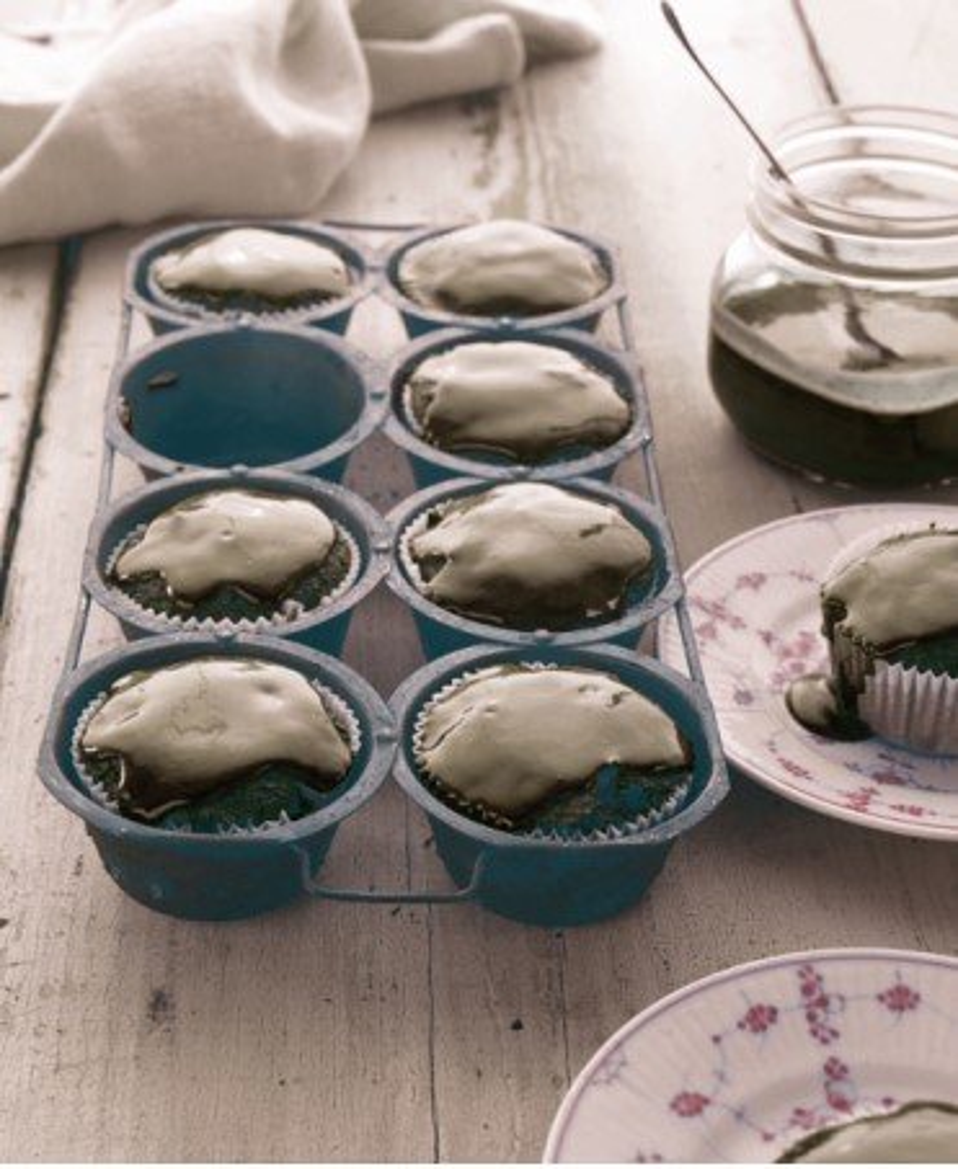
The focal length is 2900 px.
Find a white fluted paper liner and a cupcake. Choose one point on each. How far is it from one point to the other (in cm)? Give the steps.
White fluted paper liner: at (280, 821), depth ≈ 68.4 cm
Cupcake: at (551, 752), depth ≈ 68.7 cm
Gap in the image plane ≈ 6.6 cm
Depth gap = 68.7 − 68.4 = 0.3 cm
Distance = √(gap in the image plane² + depth gap²) = √(6.6² + 0.3²) = 6.6 cm
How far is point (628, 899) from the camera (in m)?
0.701
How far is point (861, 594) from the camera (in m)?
0.734
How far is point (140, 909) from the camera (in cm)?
70.2
